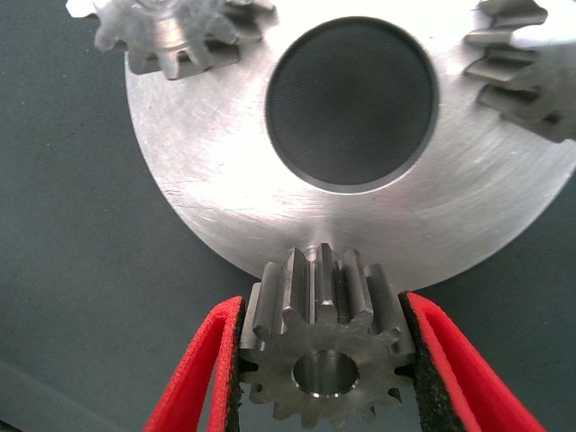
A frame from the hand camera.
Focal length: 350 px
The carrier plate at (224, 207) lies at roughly 0.121 m from the camera.
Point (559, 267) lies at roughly 0.121 m from the camera.
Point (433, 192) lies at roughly 0.111 m from the camera.
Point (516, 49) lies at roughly 0.074 m from the camera.
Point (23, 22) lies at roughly 0.109 m from the camera.
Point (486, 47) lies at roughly 0.088 m from the camera.
